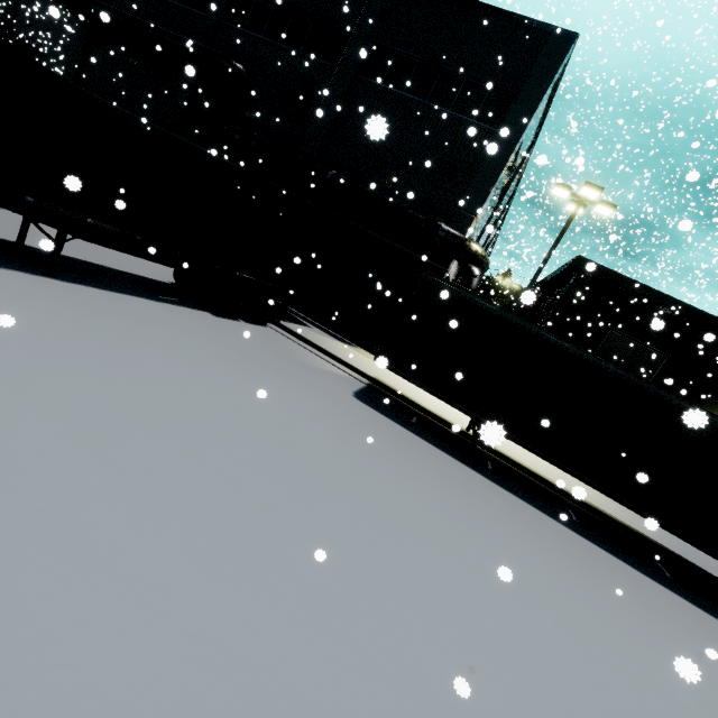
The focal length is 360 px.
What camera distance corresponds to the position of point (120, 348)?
623 centimetres

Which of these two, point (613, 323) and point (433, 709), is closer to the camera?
point (433, 709)

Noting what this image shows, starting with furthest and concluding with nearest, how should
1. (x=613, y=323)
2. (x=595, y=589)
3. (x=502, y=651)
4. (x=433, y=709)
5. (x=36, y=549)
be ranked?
(x=613, y=323), (x=595, y=589), (x=502, y=651), (x=433, y=709), (x=36, y=549)

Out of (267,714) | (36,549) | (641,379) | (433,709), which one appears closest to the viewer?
(267,714)

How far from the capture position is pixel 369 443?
775 cm

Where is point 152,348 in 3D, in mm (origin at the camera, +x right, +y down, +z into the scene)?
(-3948, -203, 6848)

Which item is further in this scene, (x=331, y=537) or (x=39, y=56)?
(x=39, y=56)

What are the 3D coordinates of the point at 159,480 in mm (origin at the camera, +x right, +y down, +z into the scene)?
(-2192, 1340, 3951)

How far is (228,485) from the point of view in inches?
173

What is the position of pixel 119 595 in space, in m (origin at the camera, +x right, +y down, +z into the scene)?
(-1.82, 1.79, 2.72)

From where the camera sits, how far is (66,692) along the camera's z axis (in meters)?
2.11

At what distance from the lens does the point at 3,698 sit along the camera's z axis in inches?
77.8

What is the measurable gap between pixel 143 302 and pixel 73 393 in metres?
5.03

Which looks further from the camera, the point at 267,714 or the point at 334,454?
the point at 334,454

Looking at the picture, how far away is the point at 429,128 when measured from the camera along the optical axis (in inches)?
623

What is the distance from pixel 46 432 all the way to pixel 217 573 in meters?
2.38

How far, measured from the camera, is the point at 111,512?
10.9 feet

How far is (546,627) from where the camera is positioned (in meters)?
4.91

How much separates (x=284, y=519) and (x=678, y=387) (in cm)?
2789

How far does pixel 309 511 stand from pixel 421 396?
30.9 ft

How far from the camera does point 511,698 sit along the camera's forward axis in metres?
3.58

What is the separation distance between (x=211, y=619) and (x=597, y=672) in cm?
493

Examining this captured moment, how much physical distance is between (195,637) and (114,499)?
1.53m
